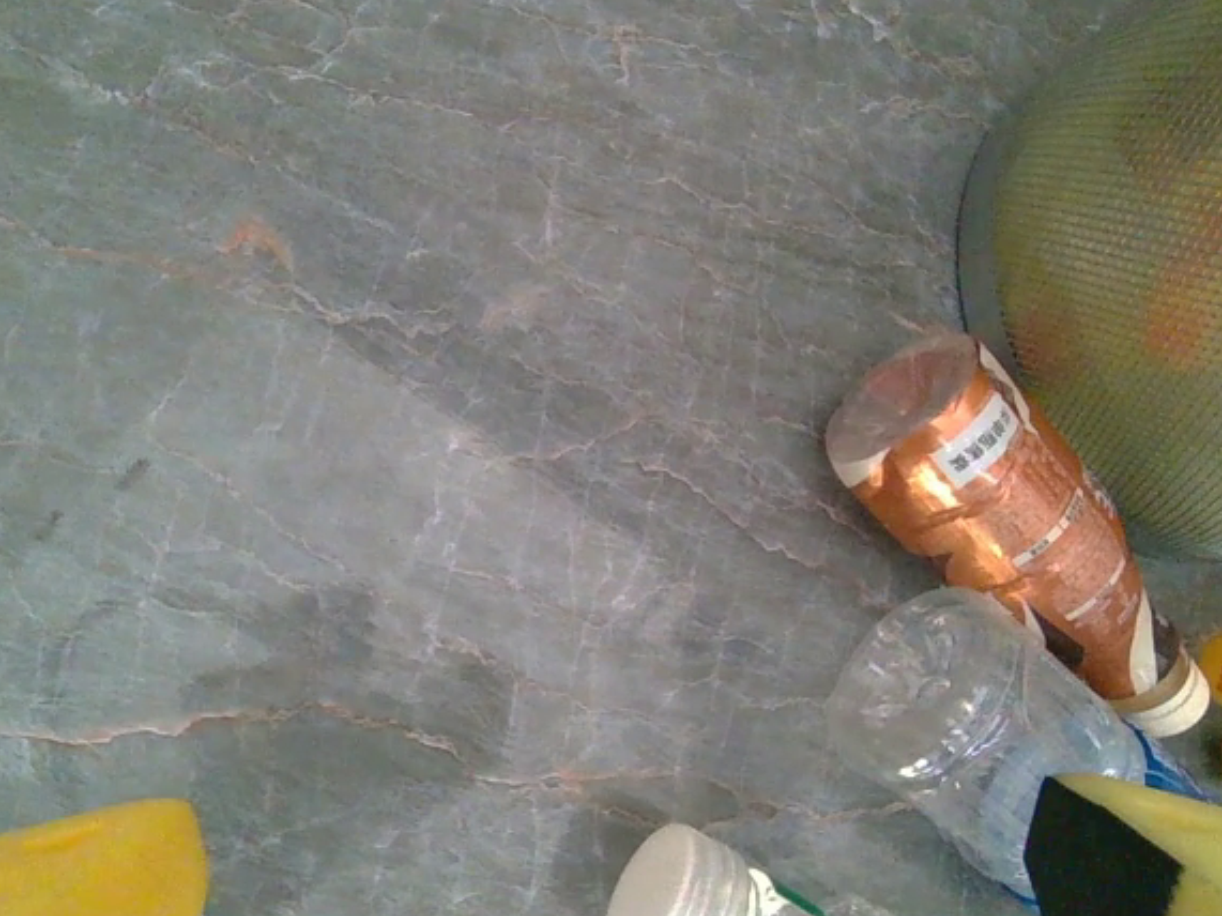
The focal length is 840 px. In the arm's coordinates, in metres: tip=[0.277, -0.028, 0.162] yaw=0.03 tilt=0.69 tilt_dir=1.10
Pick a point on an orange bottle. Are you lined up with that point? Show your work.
Orange bottle: pixel (998, 497)
Going straight down, the gripper lands at: (421, 708)
Gap right in the image ≈ 0.149 m
Gap up in the image ≈ 0.056 m
Image right, in the arm's axes = (cos(yaw), sin(yaw)) = (cos(0.03), sin(0.03)) = (1.000, 0.030)
Image up, in the arm's axes = (-sin(yaw), cos(yaw)) = (-0.030, 1.000)
Move = gap right × image right + gap up × image up = 0.149 × (1.000, 0.030) + 0.056 × (-0.030, 1.000) = (0.147, 0.060) m
Target = tip + move = (0.277, -0.028) + (0.147, 0.060) = (0.424, 0.032) m
Length of the move = √(0.147² + 0.060²) = 0.159 m
Lined up (within 0.02 m)? 0.159 ≥ 0.02, so no
